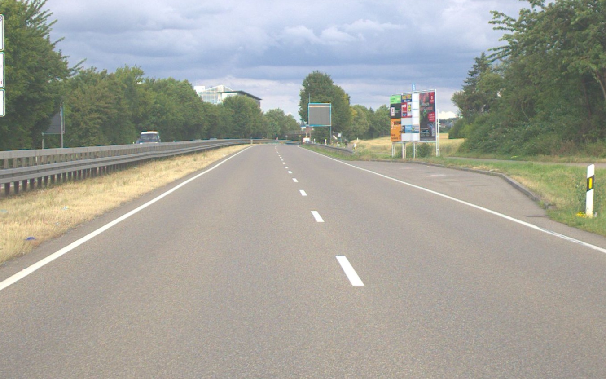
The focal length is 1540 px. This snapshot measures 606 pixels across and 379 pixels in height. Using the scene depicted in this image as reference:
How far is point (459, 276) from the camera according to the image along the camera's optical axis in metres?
16.9

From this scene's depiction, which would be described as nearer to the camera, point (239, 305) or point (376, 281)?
point (239, 305)

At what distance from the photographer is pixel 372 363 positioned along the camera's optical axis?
10479mm

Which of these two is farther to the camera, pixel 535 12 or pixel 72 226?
pixel 535 12

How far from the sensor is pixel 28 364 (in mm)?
10258

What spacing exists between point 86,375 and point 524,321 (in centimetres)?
449

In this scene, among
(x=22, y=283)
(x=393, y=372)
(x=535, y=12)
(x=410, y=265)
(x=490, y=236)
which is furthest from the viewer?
(x=535, y=12)

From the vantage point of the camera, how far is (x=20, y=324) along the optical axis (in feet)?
41.1

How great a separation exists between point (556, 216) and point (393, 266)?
11.1m

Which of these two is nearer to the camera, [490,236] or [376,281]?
[376,281]

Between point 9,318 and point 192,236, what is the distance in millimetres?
10308

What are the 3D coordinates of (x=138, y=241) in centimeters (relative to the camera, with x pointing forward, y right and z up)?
(2203, -235, -74)

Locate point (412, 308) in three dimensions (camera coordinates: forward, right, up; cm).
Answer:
(1380, 98, -106)

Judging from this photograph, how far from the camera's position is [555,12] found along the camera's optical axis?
68.5 m

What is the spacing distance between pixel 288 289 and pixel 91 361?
5.23 m

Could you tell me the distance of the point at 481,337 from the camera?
11915 millimetres

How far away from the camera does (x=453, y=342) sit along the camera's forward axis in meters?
11.5

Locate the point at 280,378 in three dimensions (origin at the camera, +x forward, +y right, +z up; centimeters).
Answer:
(974, -14, -118)

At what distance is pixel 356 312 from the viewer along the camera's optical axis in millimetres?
13504

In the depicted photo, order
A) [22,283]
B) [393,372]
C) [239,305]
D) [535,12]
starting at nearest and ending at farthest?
1. [393,372]
2. [239,305]
3. [22,283]
4. [535,12]

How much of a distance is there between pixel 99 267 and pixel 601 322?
693cm

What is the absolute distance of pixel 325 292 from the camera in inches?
599

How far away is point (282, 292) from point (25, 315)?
296 cm
